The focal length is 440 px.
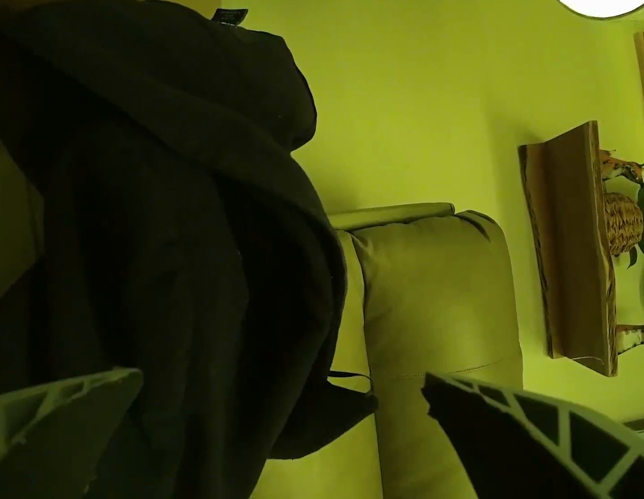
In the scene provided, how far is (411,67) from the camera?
122.4cm

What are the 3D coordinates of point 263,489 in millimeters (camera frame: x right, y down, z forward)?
(-79, 346, 598)

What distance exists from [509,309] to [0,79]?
2.605 ft

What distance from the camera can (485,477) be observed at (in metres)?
0.087

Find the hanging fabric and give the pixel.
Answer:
(161, 253)

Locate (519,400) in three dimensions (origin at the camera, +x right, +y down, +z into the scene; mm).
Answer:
(42, 31, 90)

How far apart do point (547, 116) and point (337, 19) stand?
656 millimetres

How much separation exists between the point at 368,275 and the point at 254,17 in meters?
0.908

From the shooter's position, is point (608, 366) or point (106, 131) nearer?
point (106, 131)

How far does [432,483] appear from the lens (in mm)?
716

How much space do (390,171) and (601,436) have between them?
3.903 ft

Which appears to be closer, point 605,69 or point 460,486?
point 460,486

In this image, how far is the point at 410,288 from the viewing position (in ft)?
2.370

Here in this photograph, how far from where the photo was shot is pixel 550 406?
0.085 metres

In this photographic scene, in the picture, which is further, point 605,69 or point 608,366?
point 605,69

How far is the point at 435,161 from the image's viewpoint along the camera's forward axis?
4.034 feet

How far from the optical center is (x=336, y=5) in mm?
1221

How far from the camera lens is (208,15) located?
0.513 metres
